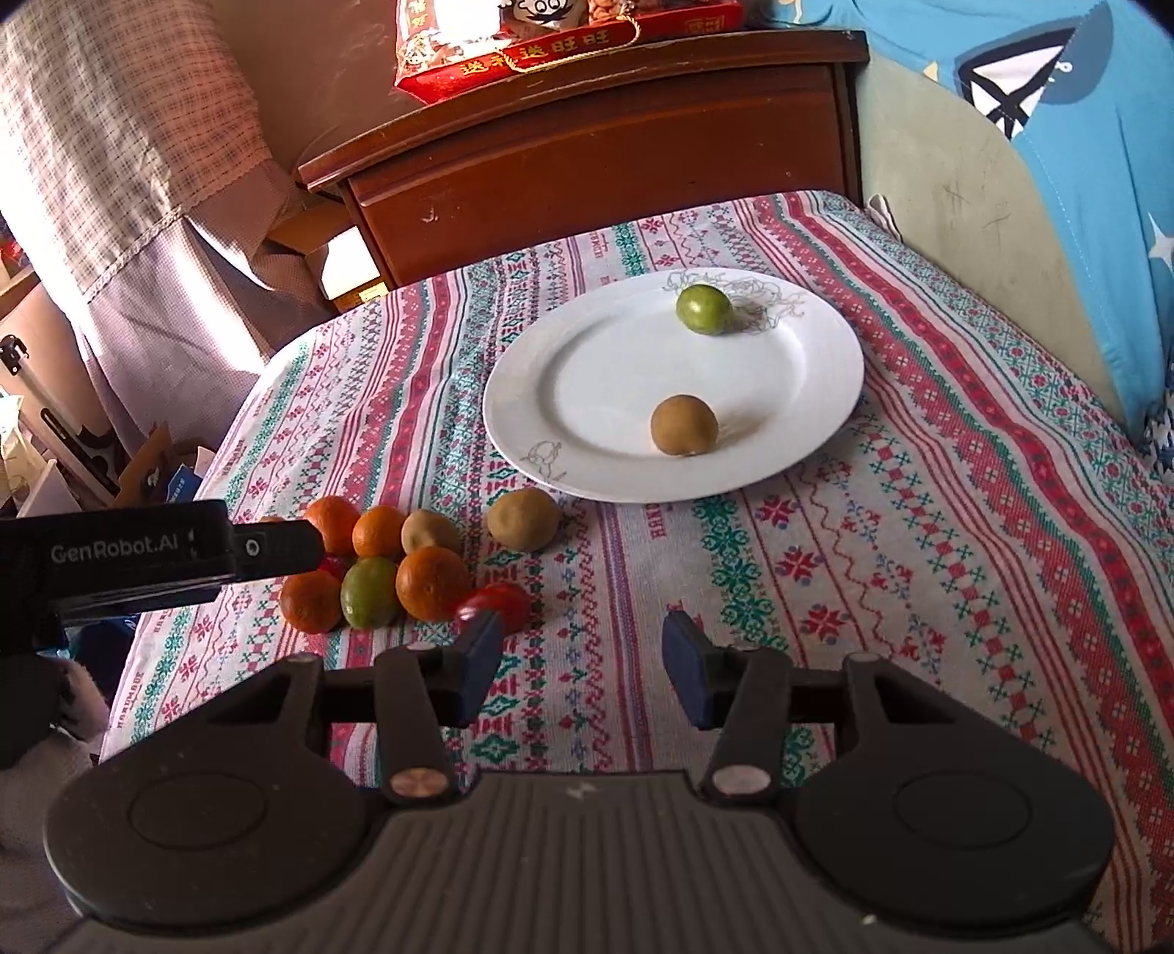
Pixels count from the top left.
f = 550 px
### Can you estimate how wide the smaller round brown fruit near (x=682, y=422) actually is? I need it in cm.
3.0 centimeters

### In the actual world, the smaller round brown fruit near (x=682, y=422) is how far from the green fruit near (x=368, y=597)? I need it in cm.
15.4 centimeters

